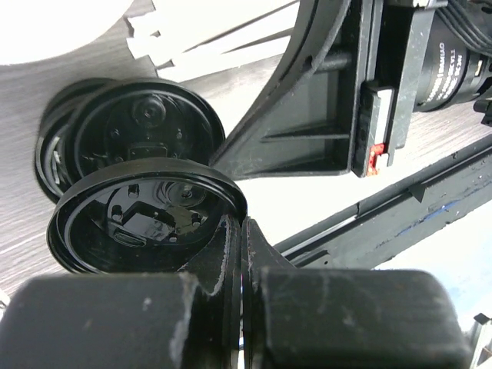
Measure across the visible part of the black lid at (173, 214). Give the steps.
Physical size ≈ 8.0 cm
Edge pixels: (53, 216), (245, 213)
Size in pixels = √((245 - 53)² + (216 - 213)²) = 192 px
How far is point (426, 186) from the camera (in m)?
0.467
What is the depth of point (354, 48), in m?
0.139
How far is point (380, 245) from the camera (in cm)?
47.1
